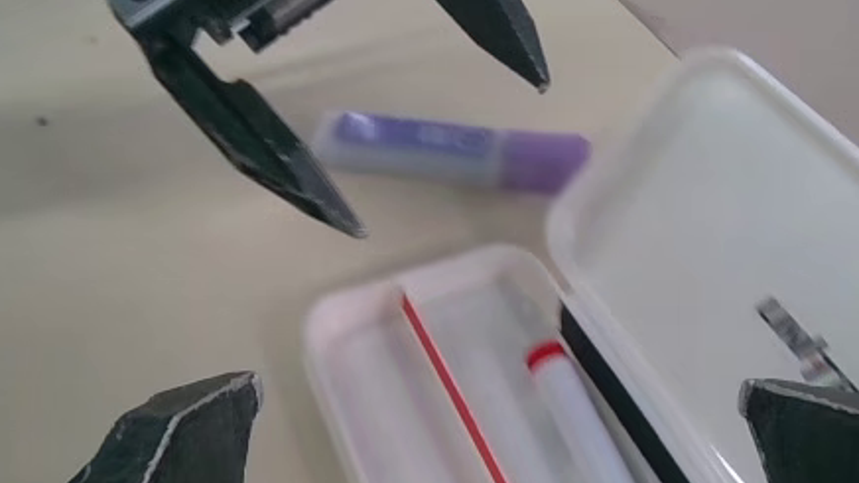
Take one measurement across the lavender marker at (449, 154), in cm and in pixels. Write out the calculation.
Actual span ~ 2.5 cm
Edges: (447, 184), (453, 123)
Span in the image = sqrt((453 - 447)**2 + (184 - 123)**2) = 61 px
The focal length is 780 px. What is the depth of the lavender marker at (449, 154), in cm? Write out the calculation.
Depth = focal length * actual span / span in the image = 780 * 2.5 / 61 = 32.0 cm
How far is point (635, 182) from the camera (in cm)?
25.4
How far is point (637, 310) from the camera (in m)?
0.25
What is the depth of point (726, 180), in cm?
23.2
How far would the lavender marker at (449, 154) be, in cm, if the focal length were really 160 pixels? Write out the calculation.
Depth = focal length * actual span / span in the image = 160 * 2.5 / 61 = 6.6 cm
